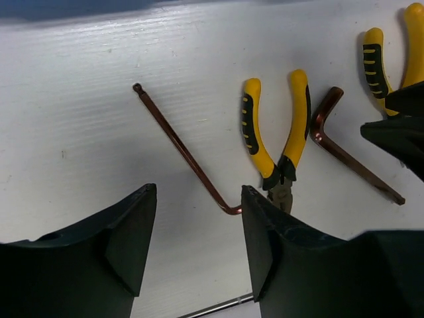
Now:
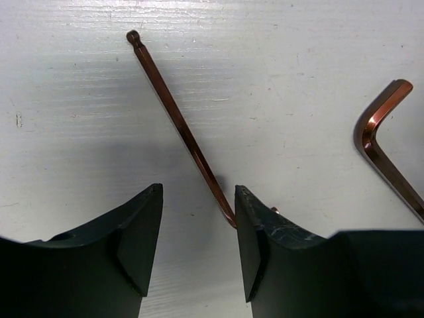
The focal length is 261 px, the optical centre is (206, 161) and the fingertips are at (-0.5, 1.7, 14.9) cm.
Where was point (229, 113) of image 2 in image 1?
[211, 128]
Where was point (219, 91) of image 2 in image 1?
[202, 114]
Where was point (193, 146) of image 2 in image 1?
[187, 155]
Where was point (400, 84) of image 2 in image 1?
[334, 90]
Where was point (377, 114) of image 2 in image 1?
[321, 114]
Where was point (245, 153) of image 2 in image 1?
[226, 155]
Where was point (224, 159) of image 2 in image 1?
[211, 161]
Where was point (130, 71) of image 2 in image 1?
[137, 110]
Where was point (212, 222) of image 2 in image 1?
[206, 209]
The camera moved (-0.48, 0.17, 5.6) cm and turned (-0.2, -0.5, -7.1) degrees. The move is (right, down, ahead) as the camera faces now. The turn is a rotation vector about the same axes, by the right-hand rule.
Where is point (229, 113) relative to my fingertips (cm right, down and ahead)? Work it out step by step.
In image 1: (211, 128)
Lens distortion: small
Without the rotation = (211, 128) rotated by (0.2, 0.5, 7.1) degrees = (217, 128)
Parallax in y = 128 - 113 = 15 px
Pixels from centre = 128 - 161 = -33 px
Depth = (focal length * move down - pixels from centre * move ahead) / parallax = (261 * 0.17 - (-33) * 5.6) / 15 = (44.37 - (-184.8)) / 15 = 229.17 / 15 = 15.3 cm
Right of the camera = (x - centre x) * depth / focal length = (229 - 206) * 15.3 / 261 = 1.3 cm
Down from the camera = (y - centre y) * depth / focal length = (113 - 161) * 15.3 / 261 = -2.8 cm
Offset = (right, down, depth) - fingertips = (1.3, -2.8, 15.3) - (-0.5, 1.7, 14.9) = (1.8, -4.5, 0.4) cm
Would the fingertips close on that exact spot? no
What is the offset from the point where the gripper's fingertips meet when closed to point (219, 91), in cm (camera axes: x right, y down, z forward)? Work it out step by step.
In image 1: (202, 114)
Lens distortion: small
Without the rotation = (202, 114) rotated by (0.2, 0.5, 7.1) degrees = (210, 113)
Parallax in y = 113 - 91 = 22 px
Pixels from centre = 113 - 161 = -48 px
Depth = (focal length * move down - pixels from centre * move ahead) / parallax = (261 * 0.17 - (-48) * 5.6) / 22 = (44.37 - (-268.8)) / 22 = 313.17 / 22 = 14.2 cm
Right of the camera = (x - centre x) * depth / focal length = (219 - 206) * 14.2 / 261 = 0.7 cm
Down from the camera = (y - centre y) * depth / focal length = (91 - 161) * 14.2 / 261 = -3.8 cm
Offset = (right, down, depth) - fingertips = (0.7, -3.8, 14.2) - (-0.5, 1.7, 14.9) = (1.2, -5.5, -0.7) cm
Would the fingertips close on that exact spot? no
